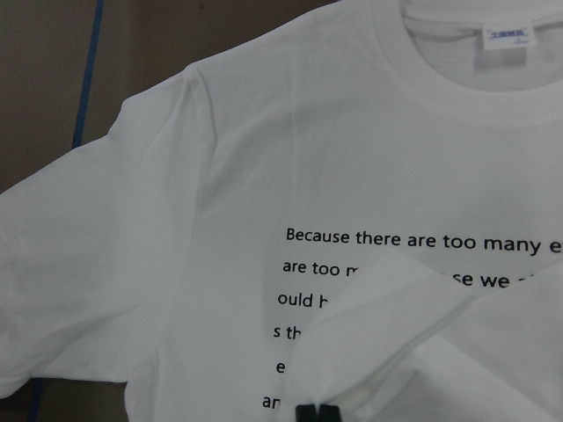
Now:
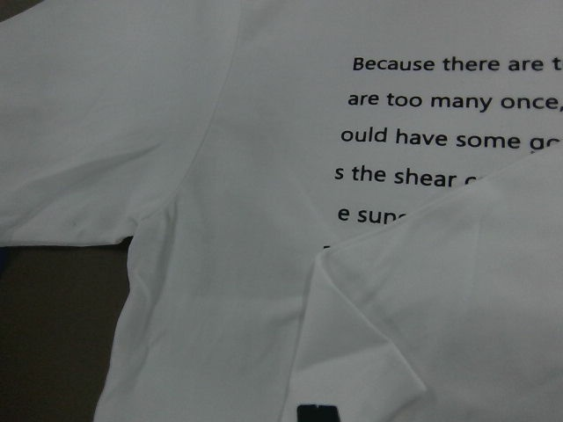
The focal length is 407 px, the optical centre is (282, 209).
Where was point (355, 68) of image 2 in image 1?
[288, 237]
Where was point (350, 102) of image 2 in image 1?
[284, 269]
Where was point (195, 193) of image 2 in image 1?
[171, 344]
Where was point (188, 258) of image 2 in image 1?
[169, 398]
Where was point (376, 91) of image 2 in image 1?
[304, 261]
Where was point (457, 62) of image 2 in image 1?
[367, 236]
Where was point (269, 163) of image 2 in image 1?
[225, 320]
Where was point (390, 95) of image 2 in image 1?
[315, 264]
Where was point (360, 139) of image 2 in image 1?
[292, 302]
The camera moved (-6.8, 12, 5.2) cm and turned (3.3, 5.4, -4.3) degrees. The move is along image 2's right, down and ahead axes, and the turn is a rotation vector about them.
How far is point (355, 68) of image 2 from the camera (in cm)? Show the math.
Same point in image 1: (288, 237)
Lens distortion: small
Without the rotation = (288, 237) rotated by (-3.3, -5.4, 4.3) degrees = (246, 260)
Shift in y = 260 - 68 = 192 px
Pixels from centre = 260 - 209 = 51 px
Depth = (focal length * move down - pixels from centre * move ahead) / shift = (407 * 12 - 51 * 5.2) / 192 = (4884 - 265.2) / 192 = 4618.8 / 192 = 24.1 cm
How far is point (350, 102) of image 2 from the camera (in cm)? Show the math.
Same point in image 1: (284, 269)
Lens distortion: small
Without the rotation = (284, 269) rotated by (-3.3, -5.4, 4.3) degrees = (240, 292)
Shift in y = 292 - 102 = 190 px
Pixels from centre = 292 - 209 = 83 px
Depth = (focal length * move down - pixels from centre * move ahead) / shift = (407 * 12 - 83 * 5.2) / 190 = (4884 - 431.6) / 190 = 4452.4 / 190 = 23.4 cm
